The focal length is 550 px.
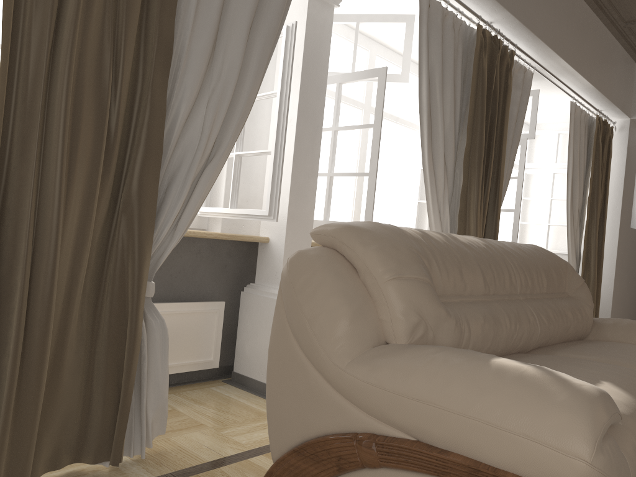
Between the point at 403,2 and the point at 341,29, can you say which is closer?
the point at 403,2

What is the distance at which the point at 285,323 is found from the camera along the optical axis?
5.75 feet

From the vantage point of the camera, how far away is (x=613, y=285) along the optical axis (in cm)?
548

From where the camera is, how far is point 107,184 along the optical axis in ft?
5.64

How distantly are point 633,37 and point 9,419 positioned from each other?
552cm

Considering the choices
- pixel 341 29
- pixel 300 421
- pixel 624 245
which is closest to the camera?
pixel 300 421

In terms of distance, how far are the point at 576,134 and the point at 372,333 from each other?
160 inches

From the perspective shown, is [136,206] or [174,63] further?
[174,63]

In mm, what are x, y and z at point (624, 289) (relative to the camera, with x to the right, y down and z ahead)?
(3217, 538, 5780)

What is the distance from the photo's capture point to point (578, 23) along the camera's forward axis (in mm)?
4223

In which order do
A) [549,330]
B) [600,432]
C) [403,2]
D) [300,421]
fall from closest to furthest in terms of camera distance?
[600,432] → [300,421] → [549,330] → [403,2]

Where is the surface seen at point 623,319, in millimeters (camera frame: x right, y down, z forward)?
(1541, 409, 2780)

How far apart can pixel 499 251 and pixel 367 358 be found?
1.06 m

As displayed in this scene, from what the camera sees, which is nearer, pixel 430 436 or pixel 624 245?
pixel 430 436

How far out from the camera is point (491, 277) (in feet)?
6.90

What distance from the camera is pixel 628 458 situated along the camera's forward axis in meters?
1.29

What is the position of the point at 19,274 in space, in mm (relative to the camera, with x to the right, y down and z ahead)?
(-812, 97, 1498)

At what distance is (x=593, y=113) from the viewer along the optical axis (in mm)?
5126

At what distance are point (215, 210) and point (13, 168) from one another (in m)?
1.35

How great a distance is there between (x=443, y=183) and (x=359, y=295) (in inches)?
69.5

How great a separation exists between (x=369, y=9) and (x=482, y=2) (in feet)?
2.29

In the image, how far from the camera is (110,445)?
1.78 m

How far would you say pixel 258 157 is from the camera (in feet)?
10.3
